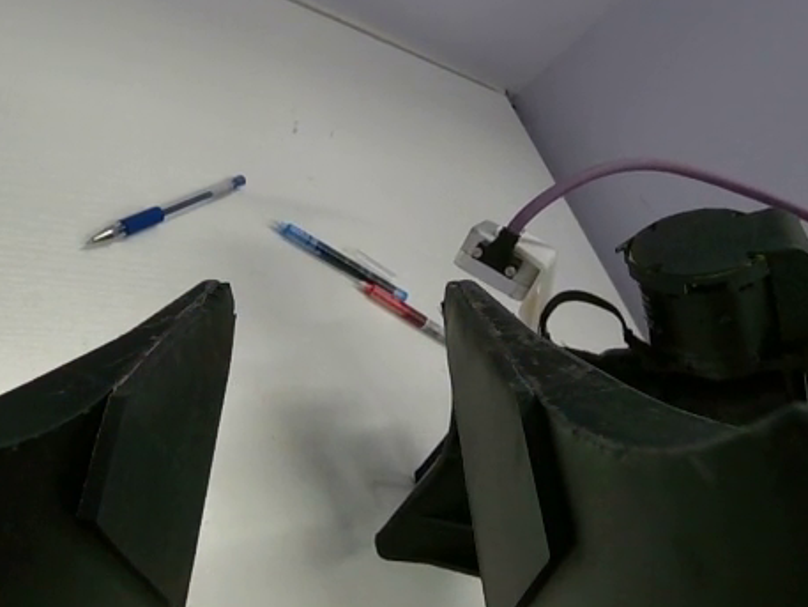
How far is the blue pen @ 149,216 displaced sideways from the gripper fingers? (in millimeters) Best guess: 120 millimeters to the left.
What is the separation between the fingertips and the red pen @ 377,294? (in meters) roughly 0.364 meters
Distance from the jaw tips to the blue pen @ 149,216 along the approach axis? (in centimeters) About 17.4 centimeters along the axis.
